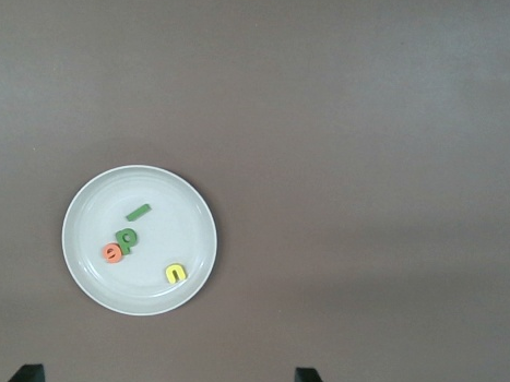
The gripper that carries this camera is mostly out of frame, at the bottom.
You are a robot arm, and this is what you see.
Are my fingertips within 20 cm of the beige plate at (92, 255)?
No
